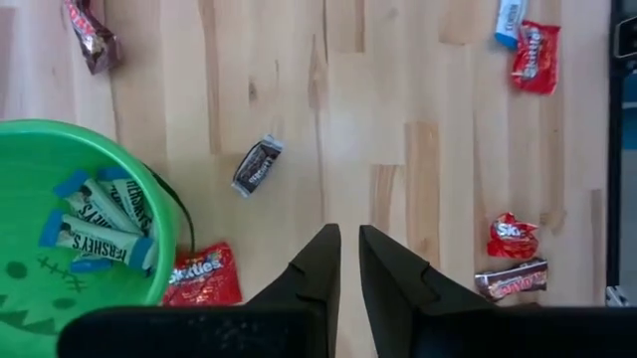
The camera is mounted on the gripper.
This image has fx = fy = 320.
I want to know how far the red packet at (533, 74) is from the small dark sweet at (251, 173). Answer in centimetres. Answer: 34.9
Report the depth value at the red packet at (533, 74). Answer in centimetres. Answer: 37.8
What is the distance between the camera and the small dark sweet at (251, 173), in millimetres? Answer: 337
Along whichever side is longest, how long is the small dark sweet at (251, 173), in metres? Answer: 0.066
